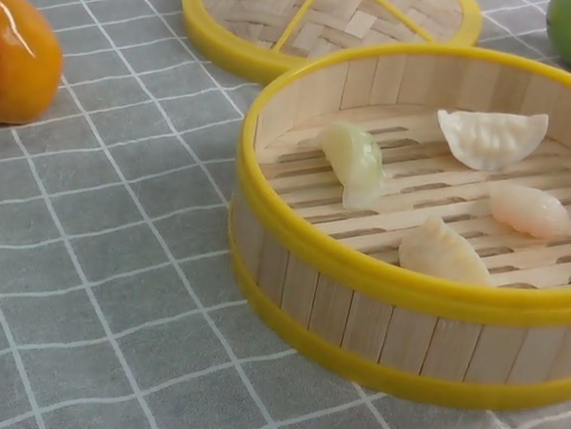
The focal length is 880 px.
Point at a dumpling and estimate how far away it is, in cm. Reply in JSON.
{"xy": [492, 138], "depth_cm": 47.5}
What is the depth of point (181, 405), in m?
0.393
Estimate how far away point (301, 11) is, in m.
0.609
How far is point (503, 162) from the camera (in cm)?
47.7
